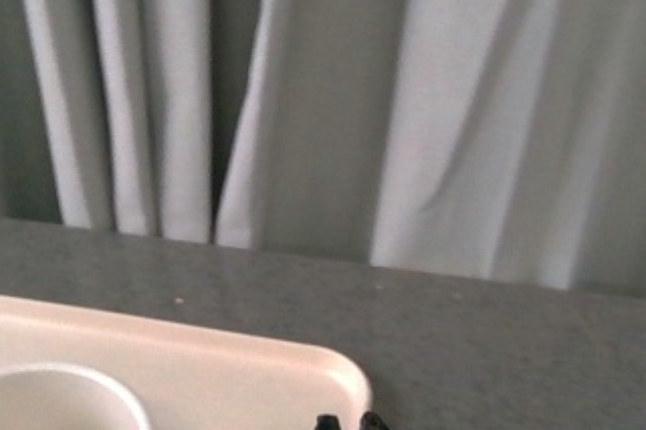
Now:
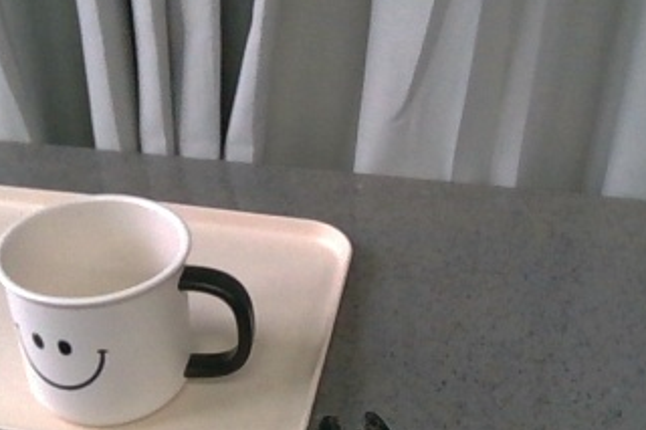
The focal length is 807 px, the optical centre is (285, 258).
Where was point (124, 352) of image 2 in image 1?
out of view
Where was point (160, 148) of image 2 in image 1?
[139, 227]
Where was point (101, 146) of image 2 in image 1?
[70, 222]
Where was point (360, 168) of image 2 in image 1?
[378, 260]
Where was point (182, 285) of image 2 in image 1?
out of view
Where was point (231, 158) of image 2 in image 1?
[223, 242]
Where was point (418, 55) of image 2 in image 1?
[457, 138]
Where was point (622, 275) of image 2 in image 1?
out of view
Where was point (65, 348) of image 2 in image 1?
out of view
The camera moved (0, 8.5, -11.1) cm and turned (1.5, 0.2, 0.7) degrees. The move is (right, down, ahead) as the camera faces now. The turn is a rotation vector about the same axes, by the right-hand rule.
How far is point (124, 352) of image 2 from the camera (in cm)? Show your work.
Match in image 1: out of view, so can't triangulate
Estimated depth ≈ 37.9 cm
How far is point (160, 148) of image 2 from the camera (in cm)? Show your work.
Match in image 1: (139, 227)
Lens distortion: small
Corrected for the turn = (139, 227) rotated by (-1.5, -0.2, -0.7) degrees = (136, 250)
Parallax in y = 250 − 148 = 102 px
Pixels from centre = 250 − 258 = -8 px
Depth = (focal length × move down − pixels from centre × move ahead) ÷ parallax = (807 × 8.5 − (-8) × (-11.1)) ÷ 102 = (6859.5 − 88.8) ÷ 102 = 6770.7 ÷ 102 = 66.4 cm
